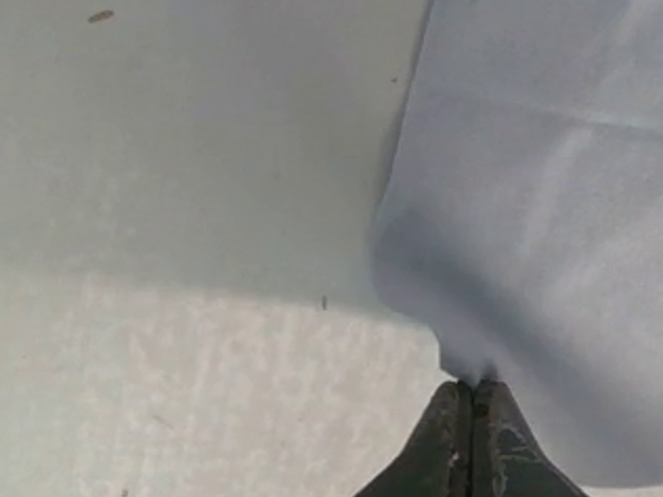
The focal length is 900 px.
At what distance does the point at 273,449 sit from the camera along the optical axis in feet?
0.554

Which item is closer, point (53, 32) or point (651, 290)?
point (53, 32)

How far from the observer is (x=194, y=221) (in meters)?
0.144

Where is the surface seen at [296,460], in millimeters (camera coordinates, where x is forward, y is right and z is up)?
(171, -6, -40)

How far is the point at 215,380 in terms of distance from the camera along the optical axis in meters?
0.159

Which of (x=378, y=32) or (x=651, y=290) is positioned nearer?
(x=378, y=32)

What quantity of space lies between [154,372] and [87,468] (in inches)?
0.93

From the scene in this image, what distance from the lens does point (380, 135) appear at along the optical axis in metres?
0.141

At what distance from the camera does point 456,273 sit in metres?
0.155

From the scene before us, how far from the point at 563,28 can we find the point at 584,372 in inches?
2.72

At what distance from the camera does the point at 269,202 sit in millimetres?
144

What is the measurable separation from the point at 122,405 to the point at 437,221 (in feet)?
0.203

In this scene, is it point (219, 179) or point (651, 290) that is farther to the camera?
point (651, 290)

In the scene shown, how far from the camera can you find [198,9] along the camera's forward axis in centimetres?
12.9

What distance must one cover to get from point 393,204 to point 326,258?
0.014 metres

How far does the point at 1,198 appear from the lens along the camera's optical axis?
138mm

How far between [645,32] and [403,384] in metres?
0.075

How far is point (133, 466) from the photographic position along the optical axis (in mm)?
166

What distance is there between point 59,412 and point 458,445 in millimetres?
77

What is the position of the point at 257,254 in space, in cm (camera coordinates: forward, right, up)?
(14.8, -1.1, -0.1)

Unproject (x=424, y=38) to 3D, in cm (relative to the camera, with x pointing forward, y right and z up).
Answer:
(13.4, 1.4, 3.1)
